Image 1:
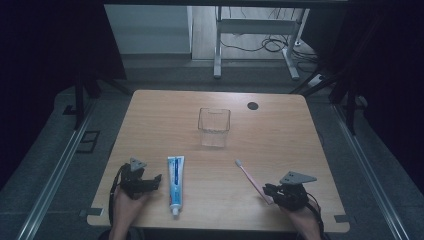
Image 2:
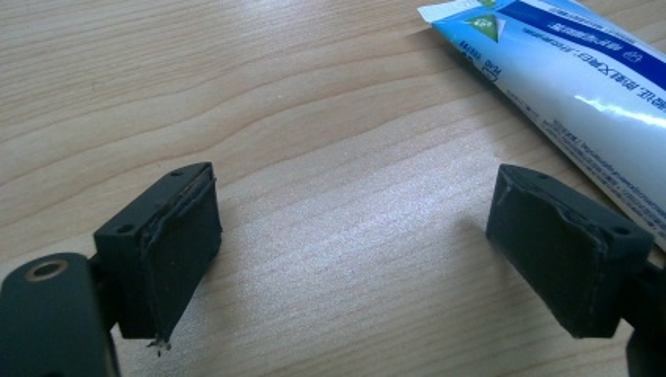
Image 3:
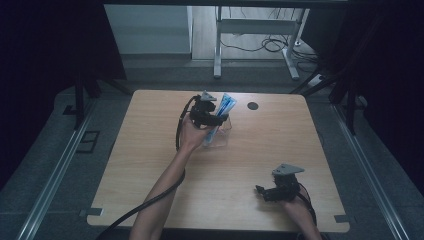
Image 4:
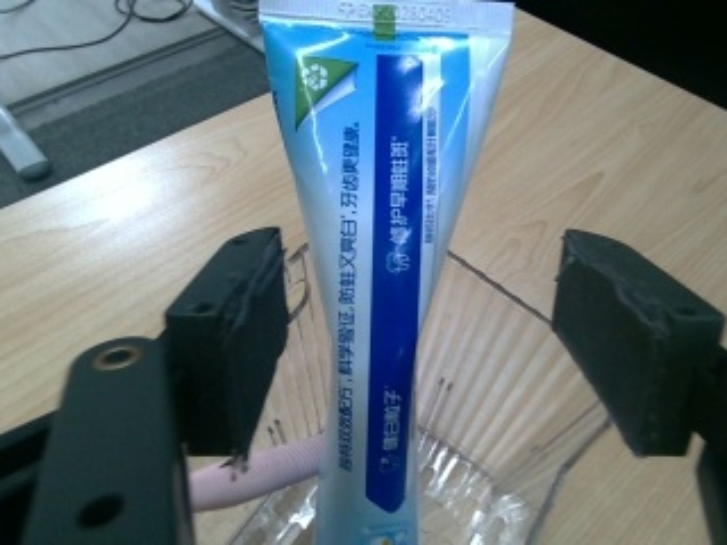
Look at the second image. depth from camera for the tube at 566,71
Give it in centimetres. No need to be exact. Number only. 10
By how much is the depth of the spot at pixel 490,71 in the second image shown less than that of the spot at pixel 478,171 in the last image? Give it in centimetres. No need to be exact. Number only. 21
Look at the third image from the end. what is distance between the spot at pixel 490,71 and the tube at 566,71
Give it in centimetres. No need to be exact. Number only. 2
